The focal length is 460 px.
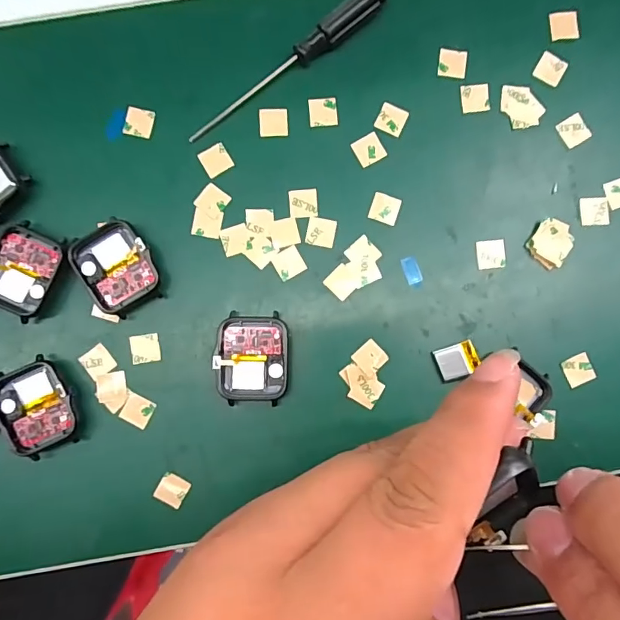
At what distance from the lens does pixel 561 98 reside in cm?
25.5

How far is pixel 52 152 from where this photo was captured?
0.871 feet

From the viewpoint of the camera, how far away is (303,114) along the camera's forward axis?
0.259 metres

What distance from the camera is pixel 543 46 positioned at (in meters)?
0.257

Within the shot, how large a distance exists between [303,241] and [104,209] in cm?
11.1

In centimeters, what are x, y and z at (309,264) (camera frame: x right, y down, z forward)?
(0.0, -2.5, 25.3)

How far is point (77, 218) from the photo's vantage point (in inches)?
10.17

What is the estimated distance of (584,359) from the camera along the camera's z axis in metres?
0.244

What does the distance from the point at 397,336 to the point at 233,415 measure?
9.9 centimetres

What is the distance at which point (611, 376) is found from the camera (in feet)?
0.803

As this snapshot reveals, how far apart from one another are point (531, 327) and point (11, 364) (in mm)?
283

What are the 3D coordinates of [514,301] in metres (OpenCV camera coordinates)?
(0.113, -0.004, 0.249)

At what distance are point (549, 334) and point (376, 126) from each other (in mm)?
150

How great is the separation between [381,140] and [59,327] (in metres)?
0.205

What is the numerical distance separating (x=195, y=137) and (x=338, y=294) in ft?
0.384

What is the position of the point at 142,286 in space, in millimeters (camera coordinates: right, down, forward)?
(-88, -12, 247)

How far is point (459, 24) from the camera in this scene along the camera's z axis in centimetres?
25.8

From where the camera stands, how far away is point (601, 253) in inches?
9.78
